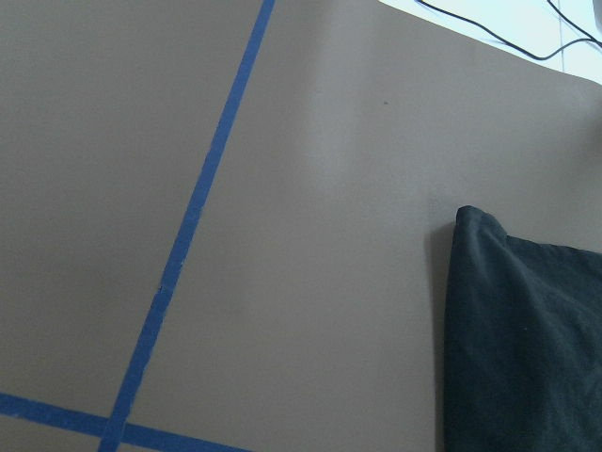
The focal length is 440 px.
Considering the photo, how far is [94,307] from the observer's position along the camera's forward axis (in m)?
0.257

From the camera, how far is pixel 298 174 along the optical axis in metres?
0.324

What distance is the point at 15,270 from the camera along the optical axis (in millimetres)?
253

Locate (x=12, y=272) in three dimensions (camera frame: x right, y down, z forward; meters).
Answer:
(-0.167, 0.026, 0.253)

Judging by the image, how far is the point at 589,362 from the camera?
1.045 feet

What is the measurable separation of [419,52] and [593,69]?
0.399 metres

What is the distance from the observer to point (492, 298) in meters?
0.312

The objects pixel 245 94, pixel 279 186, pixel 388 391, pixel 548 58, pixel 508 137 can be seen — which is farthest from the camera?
pixel 548 58

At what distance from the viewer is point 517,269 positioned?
322 millimetres

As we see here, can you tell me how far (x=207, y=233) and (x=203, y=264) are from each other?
0.021 m

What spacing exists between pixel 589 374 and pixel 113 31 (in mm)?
433

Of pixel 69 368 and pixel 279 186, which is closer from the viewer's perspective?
pixel 69 368

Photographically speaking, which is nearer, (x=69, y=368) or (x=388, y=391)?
(x=69, y=368)

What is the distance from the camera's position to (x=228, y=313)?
0.904 feet

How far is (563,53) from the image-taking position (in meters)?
0.633

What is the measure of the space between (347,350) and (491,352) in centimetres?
10.1

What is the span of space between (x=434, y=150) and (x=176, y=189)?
0.211 meters

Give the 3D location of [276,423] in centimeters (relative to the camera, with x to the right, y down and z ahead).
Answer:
(-1.5, 11.5, 26.0)

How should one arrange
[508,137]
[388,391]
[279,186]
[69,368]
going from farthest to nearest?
[508,137] > [279,186] > [388,391] > [69,368]

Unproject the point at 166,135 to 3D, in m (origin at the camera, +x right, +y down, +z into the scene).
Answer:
(-0.095, -0.066, 0.309)

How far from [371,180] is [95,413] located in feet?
0.784

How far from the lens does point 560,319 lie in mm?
322

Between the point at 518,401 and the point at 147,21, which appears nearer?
the point at 518,401
